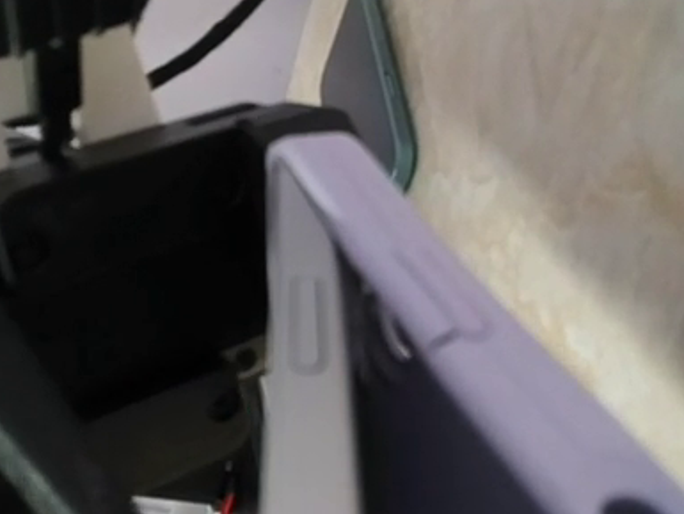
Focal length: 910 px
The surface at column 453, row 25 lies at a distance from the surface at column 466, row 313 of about 268 mm.
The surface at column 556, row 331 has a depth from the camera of 230 mm.
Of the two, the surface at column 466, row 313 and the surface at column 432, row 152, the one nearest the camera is the surface at column 466, row 313.
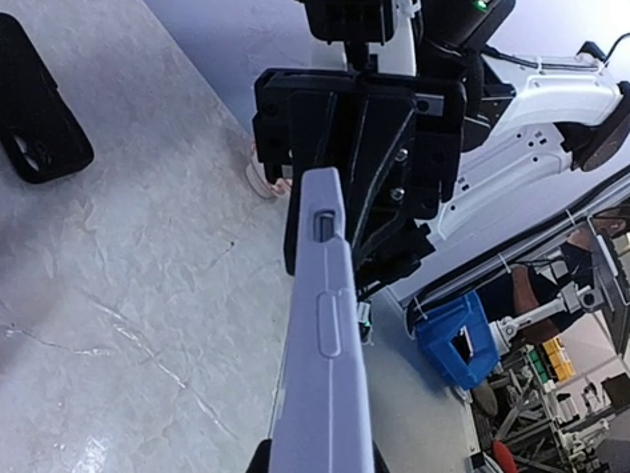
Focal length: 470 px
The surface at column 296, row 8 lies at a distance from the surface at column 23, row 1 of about 403 mm.
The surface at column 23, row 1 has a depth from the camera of 330 mm.
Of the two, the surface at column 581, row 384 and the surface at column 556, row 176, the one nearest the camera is the surface at column 556, row 176.
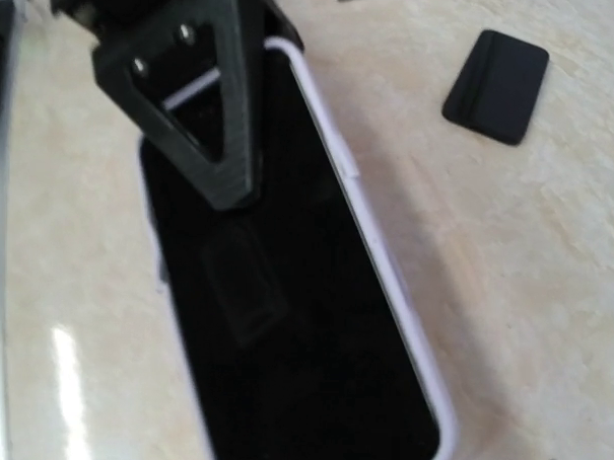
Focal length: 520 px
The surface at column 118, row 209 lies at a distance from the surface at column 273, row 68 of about 209 mm.
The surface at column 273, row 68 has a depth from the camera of 174 mm.
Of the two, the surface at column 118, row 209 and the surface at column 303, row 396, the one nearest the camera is the surface at column 303, row 396.
